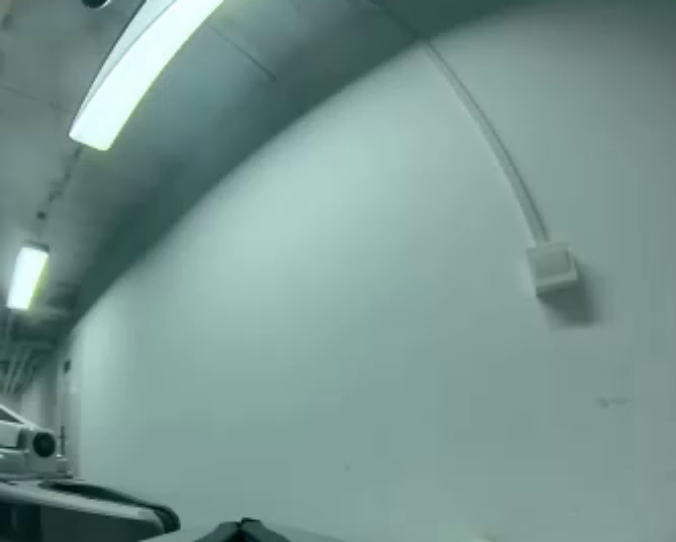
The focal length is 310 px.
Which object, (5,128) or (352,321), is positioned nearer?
(352,321)

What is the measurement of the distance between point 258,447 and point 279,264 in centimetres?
59.5

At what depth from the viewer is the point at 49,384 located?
2.341 meters

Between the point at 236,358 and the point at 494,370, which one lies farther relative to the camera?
the point at 236,358

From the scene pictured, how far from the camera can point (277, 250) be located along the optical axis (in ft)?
3.406

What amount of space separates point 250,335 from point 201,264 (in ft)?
1.595

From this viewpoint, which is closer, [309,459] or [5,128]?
[309,459]

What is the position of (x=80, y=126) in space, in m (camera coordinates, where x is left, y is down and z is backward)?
(0.951, -0.660, -0.954)

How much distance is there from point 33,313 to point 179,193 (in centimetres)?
240.9

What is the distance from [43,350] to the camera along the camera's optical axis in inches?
99.55

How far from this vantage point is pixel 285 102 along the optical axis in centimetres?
130.7

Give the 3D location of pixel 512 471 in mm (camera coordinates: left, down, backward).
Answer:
(-368, 355, -511)

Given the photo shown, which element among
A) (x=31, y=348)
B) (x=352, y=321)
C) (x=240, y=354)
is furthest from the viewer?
(x=31, y=348)

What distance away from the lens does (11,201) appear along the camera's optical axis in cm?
135.3

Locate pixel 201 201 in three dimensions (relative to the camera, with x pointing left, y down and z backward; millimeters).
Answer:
(635, -363, -1427)

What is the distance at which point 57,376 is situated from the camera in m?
2.218

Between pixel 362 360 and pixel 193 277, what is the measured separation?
88.6 centimetres

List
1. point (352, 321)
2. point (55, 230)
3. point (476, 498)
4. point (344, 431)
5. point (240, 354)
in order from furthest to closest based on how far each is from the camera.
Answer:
point (55, 230) → point (240, 354) → point (352, 321) → point (344, 431) → point (476, 498)

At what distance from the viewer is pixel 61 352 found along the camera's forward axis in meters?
2.291

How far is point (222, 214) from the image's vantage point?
1.292 m

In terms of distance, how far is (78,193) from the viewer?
158.5 centimetres

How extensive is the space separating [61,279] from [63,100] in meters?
1.811

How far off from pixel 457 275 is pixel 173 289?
47.69 inches
